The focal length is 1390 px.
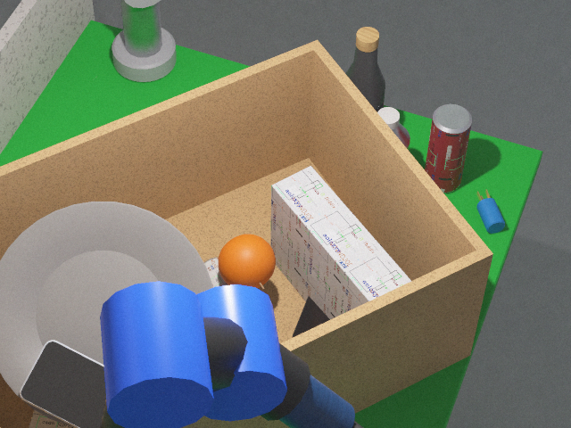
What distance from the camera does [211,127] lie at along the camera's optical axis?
182.3 cm

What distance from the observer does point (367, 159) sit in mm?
1804

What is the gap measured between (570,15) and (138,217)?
1.78 metres

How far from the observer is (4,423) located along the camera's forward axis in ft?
5.63

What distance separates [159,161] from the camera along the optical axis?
5.965ft

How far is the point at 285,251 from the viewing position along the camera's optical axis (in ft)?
5.96

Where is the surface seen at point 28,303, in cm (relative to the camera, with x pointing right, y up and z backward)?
(-30.2, -10.5, -163.7)

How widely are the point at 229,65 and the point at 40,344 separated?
0.64m

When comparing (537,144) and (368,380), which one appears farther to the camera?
(537,144)

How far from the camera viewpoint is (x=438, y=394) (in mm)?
1756

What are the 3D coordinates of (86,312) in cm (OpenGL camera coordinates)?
(-23.4, -11.6, -164.4)

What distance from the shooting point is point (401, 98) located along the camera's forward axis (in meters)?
3.00

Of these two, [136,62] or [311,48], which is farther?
[136,62]

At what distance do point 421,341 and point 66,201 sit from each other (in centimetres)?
48.4

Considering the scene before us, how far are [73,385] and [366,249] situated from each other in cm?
38.6

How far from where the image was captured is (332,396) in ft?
4.40
